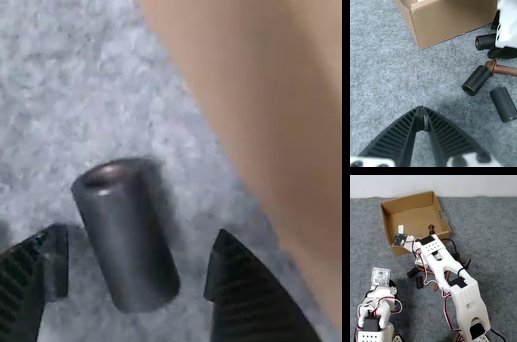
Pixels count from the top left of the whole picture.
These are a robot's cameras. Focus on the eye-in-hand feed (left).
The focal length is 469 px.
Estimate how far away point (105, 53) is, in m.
0.112
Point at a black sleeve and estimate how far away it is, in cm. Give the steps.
Pixel: (125, 232)
Opposite edges: (109, 161), (154, 310)
Apparent size = sqrt((154 - 109)^2 + (310 - 161)^2) = 156 px
True size: about 3.8 cm
Depth = focal length * true size / apparent size = 469 * 3.8 / 156 = 11.4 cm
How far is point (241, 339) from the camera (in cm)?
8.6
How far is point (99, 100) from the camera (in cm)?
11.5
